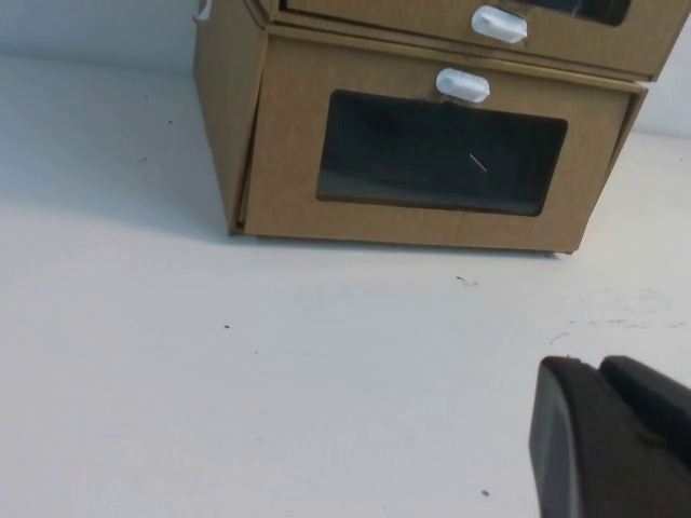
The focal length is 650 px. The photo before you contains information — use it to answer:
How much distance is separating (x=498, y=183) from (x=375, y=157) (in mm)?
97

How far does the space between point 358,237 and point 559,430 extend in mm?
345

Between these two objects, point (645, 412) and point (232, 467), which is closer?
point (645, 412)

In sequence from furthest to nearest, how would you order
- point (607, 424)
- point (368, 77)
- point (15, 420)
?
point (368, 77) > point (15, 420) > point (607, 424)

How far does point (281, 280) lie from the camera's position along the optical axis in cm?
38.7

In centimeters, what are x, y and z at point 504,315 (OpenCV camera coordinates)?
(10.5, 3.0, 41.5)

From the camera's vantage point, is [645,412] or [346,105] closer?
[645,412]

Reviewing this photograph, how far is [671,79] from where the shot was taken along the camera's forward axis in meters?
0.85

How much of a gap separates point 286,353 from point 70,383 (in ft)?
0.33

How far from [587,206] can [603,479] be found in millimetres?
439

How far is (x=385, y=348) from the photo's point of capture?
1.171 feet

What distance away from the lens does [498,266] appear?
47.0 cm

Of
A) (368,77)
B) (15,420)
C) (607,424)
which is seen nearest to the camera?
(607,424)

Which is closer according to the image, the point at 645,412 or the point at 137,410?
the point at 645,412

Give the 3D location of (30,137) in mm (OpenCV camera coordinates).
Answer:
(-215, -91, 461)

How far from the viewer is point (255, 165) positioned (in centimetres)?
39.2

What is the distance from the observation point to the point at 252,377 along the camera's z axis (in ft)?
1.03

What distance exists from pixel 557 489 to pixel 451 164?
359 millimetres

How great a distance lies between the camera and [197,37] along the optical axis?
2.007 ft

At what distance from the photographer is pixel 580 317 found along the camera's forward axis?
1.423ft

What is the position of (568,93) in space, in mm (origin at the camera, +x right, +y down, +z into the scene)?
(148, -113, 425)

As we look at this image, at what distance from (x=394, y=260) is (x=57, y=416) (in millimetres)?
238

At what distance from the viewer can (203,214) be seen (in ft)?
1.41
